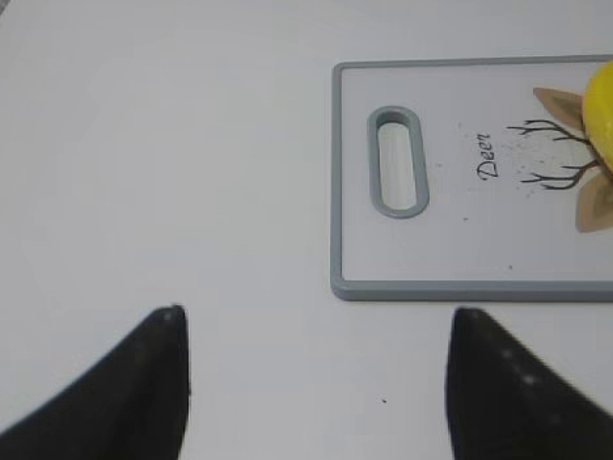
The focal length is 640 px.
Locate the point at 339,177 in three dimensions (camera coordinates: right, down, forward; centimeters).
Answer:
(2.4, -3.7, 45.6)

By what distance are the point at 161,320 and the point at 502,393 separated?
56 mm

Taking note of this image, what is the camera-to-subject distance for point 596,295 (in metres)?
0.390

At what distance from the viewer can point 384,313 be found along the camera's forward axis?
1.295 feet

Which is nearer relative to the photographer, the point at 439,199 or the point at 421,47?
the point at 439,199

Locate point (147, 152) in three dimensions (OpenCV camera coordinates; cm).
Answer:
(-12.2, -5.9, 49.0)

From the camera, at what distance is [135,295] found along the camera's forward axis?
0.412 meters

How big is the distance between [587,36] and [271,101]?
0.276 meters

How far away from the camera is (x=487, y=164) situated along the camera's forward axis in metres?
0.455

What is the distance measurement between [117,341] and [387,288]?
0.166m

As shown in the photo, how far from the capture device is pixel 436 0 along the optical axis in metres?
0.589

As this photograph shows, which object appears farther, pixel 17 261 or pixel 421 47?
pixel 421 47

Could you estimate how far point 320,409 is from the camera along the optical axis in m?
0.361

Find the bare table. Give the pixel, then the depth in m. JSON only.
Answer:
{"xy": [144, 151], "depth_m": 0.492}

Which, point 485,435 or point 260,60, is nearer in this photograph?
point 485,435

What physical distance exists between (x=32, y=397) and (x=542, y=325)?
29.8cm

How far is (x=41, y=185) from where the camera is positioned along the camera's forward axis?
47.6 cm

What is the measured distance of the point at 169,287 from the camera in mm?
415
